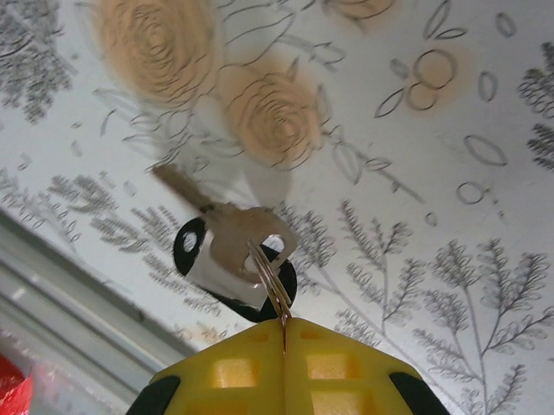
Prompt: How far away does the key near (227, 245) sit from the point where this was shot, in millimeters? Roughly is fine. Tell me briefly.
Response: Depth: 108 millimeters.

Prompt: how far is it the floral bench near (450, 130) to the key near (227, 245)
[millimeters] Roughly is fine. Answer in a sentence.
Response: My estimate is 71 millimeters.

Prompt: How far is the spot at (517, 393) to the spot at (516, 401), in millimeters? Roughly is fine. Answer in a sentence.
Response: It comes to 4 millimeters.

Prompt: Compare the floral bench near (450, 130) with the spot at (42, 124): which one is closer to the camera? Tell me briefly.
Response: The floral bench near (450, 130), I think.

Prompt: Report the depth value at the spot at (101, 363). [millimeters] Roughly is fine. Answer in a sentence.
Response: Its depth is about 194 millimeters.

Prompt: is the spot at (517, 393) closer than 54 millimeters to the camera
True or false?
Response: false

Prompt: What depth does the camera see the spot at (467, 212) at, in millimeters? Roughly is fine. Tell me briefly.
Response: About 88 millimeters.

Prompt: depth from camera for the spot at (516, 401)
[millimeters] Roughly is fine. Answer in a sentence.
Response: The spot at (516, 401) sits about 109 millimeters away.

